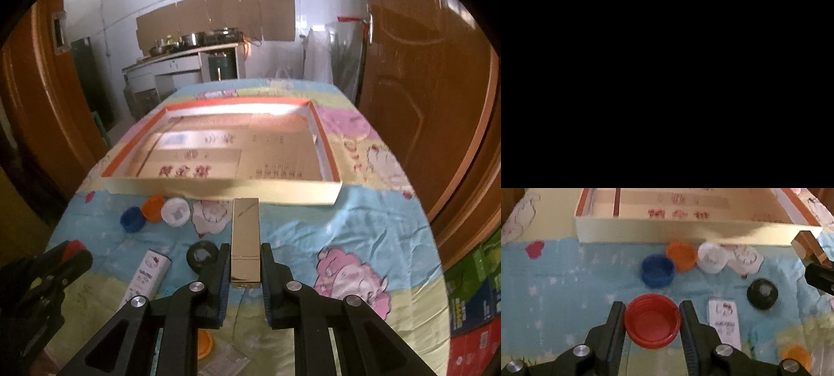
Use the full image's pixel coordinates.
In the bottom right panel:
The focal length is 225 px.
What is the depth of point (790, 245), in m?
0.246
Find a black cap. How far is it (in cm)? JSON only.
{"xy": [762, 294], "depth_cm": 18.1}
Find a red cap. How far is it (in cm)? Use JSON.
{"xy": [652, 326], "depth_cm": 11.4}
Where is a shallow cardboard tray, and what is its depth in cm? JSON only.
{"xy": [685, 233], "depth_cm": 22.1}
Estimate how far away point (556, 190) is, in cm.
28.4
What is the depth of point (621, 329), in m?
0.098
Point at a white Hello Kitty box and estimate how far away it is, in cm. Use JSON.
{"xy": [724, 323], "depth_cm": 16.1}
